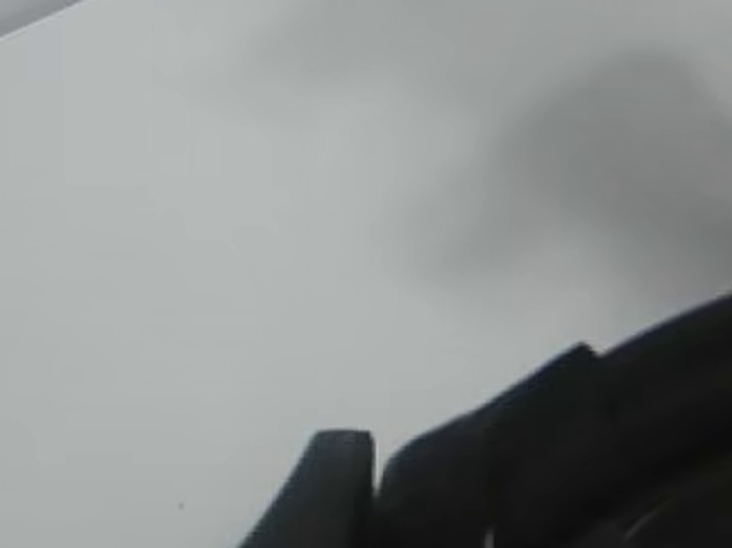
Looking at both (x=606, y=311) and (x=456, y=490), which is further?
(x=606, y=311)

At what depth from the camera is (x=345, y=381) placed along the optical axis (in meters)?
0.294

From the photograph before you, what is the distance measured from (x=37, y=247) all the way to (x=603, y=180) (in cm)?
17.0

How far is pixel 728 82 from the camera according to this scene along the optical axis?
1.122 ft

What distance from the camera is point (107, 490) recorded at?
0.284m

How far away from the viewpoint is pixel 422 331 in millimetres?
300

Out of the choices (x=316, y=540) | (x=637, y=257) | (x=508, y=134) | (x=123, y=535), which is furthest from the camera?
(x=508, y=134)

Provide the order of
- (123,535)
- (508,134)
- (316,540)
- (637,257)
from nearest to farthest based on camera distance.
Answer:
(316,540) < (123,535) < (637,257) < (508,134)

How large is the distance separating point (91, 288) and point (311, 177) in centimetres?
7.2

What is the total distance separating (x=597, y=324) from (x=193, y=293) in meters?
0.113

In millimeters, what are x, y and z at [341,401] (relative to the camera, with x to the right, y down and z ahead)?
(-6, 33, 290)

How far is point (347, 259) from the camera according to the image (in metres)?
0.320

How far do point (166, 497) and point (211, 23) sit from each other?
18.6 cm

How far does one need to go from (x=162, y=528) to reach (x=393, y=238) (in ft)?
0.335

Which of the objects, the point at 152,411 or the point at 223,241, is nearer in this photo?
the point at 152,411

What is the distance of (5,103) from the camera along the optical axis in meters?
0.385

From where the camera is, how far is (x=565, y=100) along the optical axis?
34.8 centimetres

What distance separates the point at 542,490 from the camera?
9.8 cm

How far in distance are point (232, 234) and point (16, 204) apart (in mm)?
73

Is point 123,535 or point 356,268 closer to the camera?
point 123,535

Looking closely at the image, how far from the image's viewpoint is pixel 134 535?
0.904 feet

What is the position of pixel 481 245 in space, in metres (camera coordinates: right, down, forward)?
(0.033, -0.008, 0.316)

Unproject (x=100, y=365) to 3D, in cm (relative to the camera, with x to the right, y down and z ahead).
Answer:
(-7.1, 2.5, 30.9)
